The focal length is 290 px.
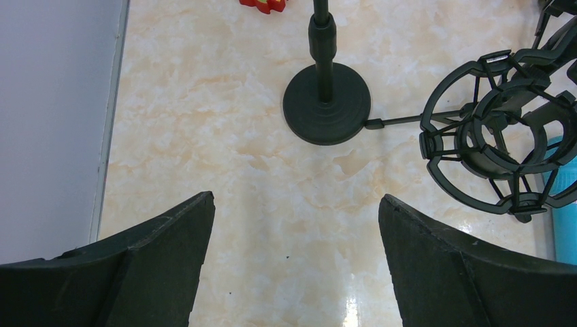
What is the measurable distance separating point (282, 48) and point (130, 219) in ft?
0.997

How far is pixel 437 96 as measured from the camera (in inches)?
7.28

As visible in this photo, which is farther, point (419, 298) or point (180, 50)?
point (180, 50)

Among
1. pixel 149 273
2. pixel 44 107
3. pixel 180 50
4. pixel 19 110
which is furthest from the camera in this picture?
pixel 180 50

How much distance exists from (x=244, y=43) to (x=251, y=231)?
26.4 cm

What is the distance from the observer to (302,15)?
419 millimetres

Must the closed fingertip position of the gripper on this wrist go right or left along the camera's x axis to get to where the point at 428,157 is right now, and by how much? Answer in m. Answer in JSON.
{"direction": "right", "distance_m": 0.084}

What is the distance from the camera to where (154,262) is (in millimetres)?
88

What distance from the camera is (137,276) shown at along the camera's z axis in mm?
78

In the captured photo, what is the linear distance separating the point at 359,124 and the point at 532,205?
20.9cm

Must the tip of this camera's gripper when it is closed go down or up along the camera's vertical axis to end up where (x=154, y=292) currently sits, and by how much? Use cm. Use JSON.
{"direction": "down", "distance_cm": 1.9}

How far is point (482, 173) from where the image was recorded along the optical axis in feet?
0.605

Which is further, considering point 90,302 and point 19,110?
point 19,110

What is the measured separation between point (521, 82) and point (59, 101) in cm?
49.4

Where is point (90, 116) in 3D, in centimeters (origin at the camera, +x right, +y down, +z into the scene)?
(-30.0, -7.0, 43.1)

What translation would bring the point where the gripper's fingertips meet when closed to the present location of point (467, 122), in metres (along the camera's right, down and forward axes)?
(0.101, -0.043, 0.019)

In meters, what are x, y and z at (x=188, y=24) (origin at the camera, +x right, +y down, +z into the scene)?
(-0.158, -0.211, 0.443)

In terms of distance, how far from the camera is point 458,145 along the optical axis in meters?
0.183

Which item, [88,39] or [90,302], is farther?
[88,39]

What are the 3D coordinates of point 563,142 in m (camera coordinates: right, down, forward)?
(0.144, -0.011, 0.155)

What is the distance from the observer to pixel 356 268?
32.4 centimetres

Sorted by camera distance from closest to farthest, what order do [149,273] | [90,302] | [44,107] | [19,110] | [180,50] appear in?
[90,302], [149,273], [19,110], [44,107], [180,50]

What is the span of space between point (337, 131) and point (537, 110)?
204 mm

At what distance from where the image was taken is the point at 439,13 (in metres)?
0.390

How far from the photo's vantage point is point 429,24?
388 millimetres

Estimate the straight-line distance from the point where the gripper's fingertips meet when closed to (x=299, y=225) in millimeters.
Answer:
202
